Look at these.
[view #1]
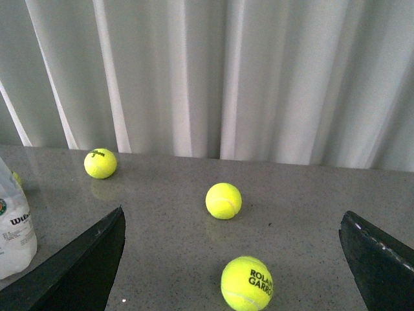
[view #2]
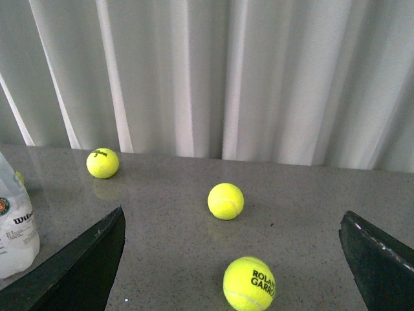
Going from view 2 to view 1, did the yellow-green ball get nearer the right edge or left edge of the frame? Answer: Left edge.
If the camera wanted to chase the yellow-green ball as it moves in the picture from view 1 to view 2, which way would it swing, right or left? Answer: Right.
